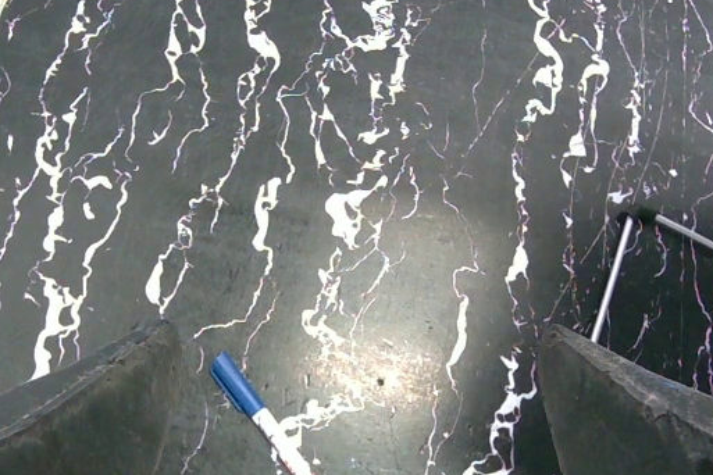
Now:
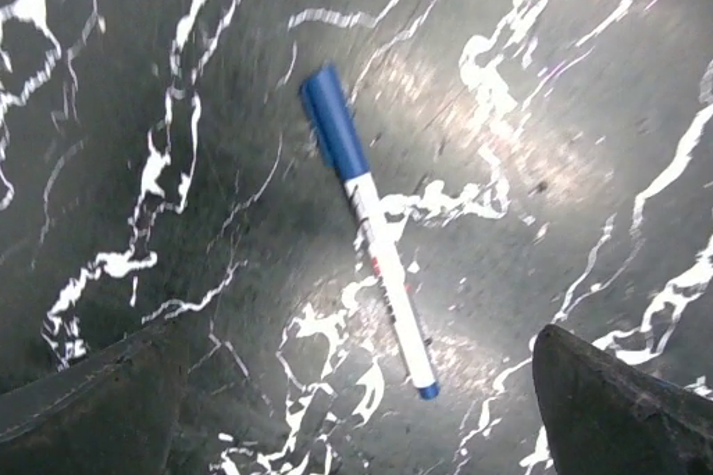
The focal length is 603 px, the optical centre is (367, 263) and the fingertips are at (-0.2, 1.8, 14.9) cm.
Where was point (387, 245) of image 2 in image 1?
[291, 450]
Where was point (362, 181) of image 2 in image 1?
[262, 413]
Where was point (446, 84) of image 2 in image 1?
[298, 340]
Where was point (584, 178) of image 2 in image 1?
[406, 366]
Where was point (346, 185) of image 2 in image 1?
[253, 419]
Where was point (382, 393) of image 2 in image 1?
out of view
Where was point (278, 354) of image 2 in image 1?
out of view
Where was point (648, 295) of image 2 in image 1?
[485, 427]
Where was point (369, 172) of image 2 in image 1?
[265, 407]
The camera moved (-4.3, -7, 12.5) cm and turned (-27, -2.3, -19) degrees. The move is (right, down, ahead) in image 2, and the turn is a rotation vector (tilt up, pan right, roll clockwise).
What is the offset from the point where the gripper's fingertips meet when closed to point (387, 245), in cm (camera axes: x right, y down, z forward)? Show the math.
In image 1: (291, 450)
Lens distortion: small
With the camera's turn undone = (291, 450) rotated by (27, 2.3, 19) degrees = (308, 134)
Shift in y = 134 − 245 = -111 px
Pixels from centre = 134 − 263 = -129 px
Depth = (focal length × move down − pixels from centre × move ahead) / shift = (603 × (-7) − (-129) × 12.5) / (-111) = (-4221 − (-1612.5)) / (-111) = -2608.5 / (-111) = 23.5 cm
Right of the camera = (x − centre x) × depth / focal length = (387 − 367) × 23.5 / 603 = 0.8 cm
Down from the camera = (y − centre y) × depth / focal length = (245 − 263) × 23.5 / 603 = -0.7 cm
Offset = (right, down, depth) − fingertips = (0.8, -0.7, 23.5) − (-0.2, 1.8, 14.9) = (1.0, -2.5, 8.6) cm
Would closing now pinch that exact spot? no
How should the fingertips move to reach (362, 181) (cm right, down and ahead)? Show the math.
In image 1: (262, 413)
Lens distortion: small
With the camera's turn undone = (262, 413) rotated by (27, 2.3, 19) degrees = (291, 90)
Shift in y = 90 − 181 = -91 px
Pixels from centre = 90 − 263 = -173 px
Depth = (focal length × move down − pixels from centre × move ahead) / shift = (603 × (-7) − (-173) × 12.5) / (-91) = (-4221 − (-2162.5)) / (-91) = -2058.5 / (-91) = 22.6 cm
Right of the camera = (x − centre x) × depth / focal length = (362 − 367) × 22.6 / 603 = -0.2 cm
Down from the camera = (y − centre y) × depth / focal length = (181 − 263) × 22.6 / 603 = -3.1 cm
Offset = (right, down, depth) − fingertips = (-0.2, -3.1, 22.6) − (-0.2, 1.8, 14.9) = (0.0, -4.9, 7.7) cm
Would closing now pinch that exact spot? no
